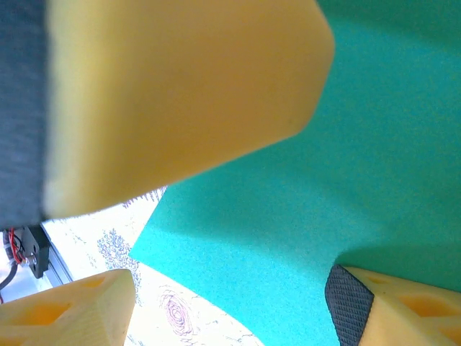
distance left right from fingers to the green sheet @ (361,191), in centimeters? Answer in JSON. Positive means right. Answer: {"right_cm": 3.6}
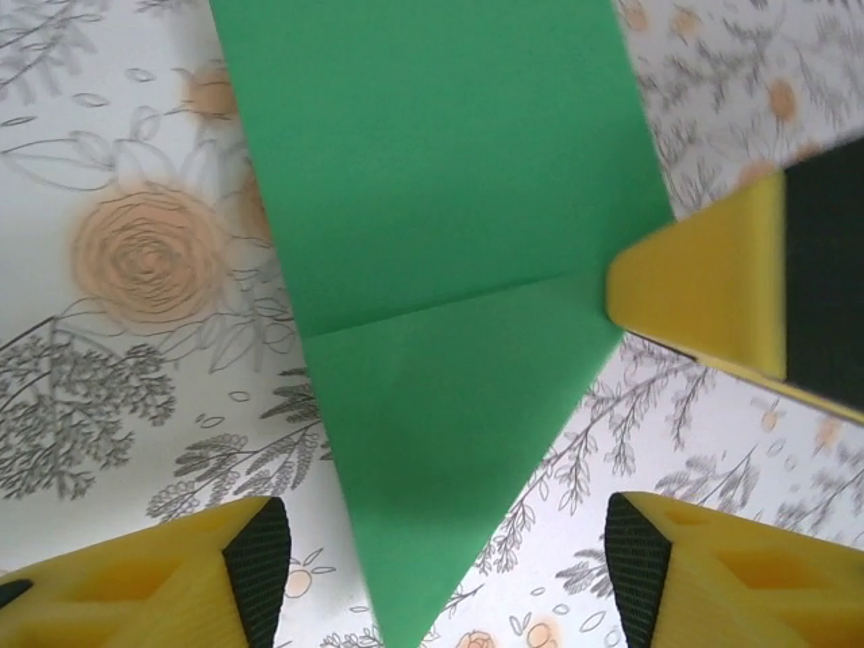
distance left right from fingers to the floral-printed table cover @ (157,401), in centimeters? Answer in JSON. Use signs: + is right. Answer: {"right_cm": -8.0}
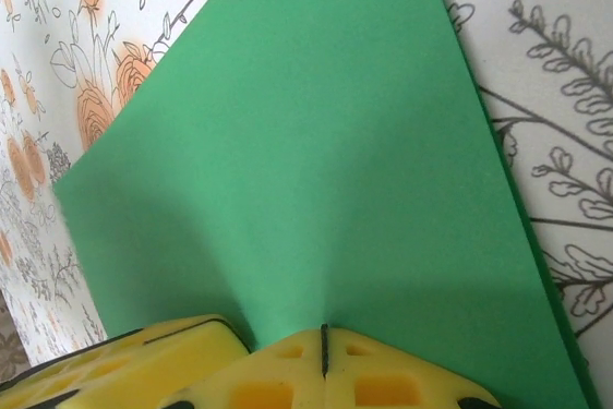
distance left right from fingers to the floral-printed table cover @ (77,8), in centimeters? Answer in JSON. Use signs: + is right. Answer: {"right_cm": -7.9}
